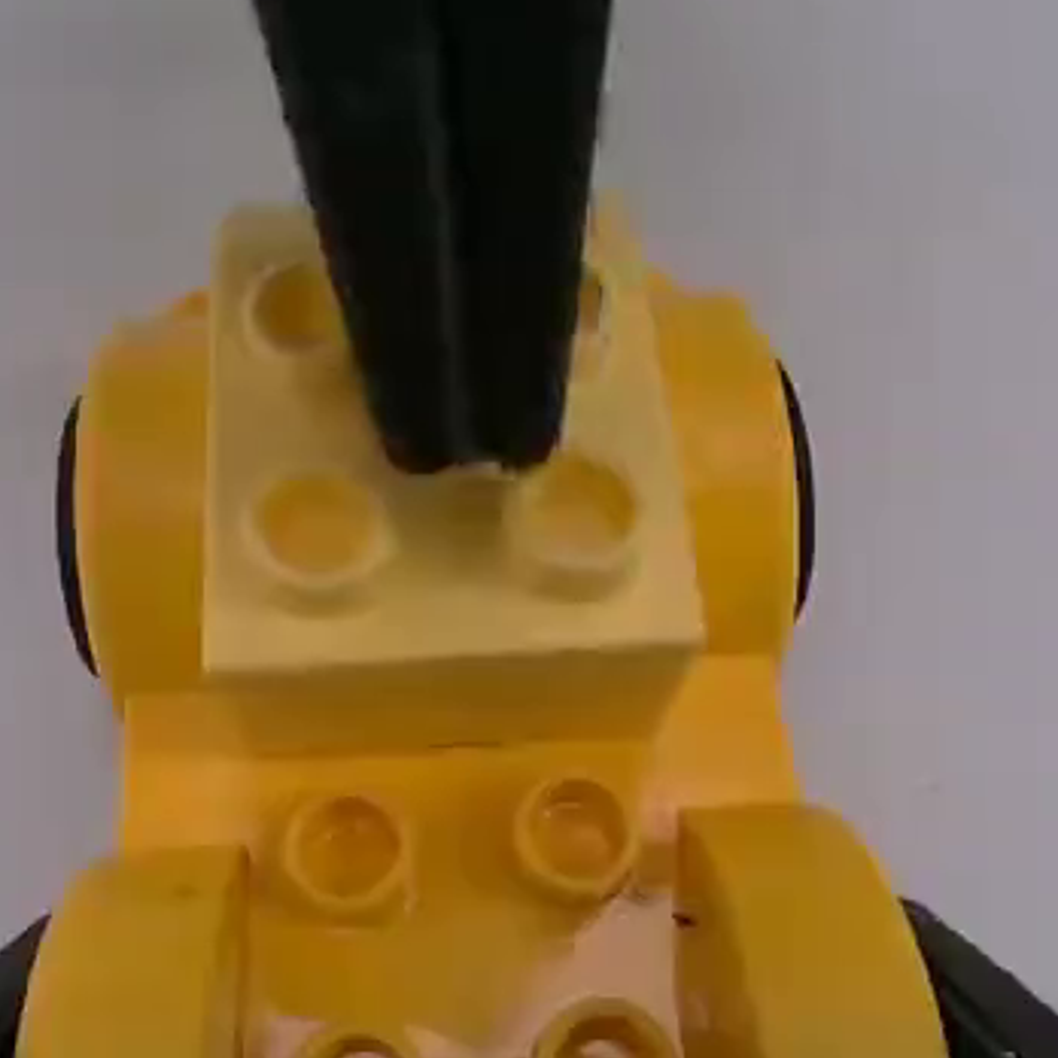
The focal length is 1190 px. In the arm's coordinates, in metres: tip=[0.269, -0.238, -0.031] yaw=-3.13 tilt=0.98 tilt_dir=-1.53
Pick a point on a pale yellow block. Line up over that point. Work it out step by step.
Pale yellow block: pixel (454, 542)
Going straight down, the gripper lands at: (485, 971)
Error right in the picture ~ 0.000 m
Error up in the picture ~ 0.021 m
Picture right, in the arm's axes = (cos(yaw), sin(yaw)) = (cos(-3.13), sin(-3.13)) = (-1.000, -0.012)
Picture up, in the arm's axes = (-sin(yaw), cos(yaw)) = (0.012, -1.000)
Move = error right * picture right + error up * picture up = 0.000 * (-1.000, -0.012) + 0.021 * (0.012, -1.000) = (0.000, -0.021) m
Goal = tip + move = (0.269, -0.238) + (0.000, -0.021) = (0.269, -0.259) m
Length of the move = sqrt(0.000**2 + (-0.021)**2) = 0.021 m
Lined up to begin with (within 0.02 m)? 0.021 >= 0.02, so no
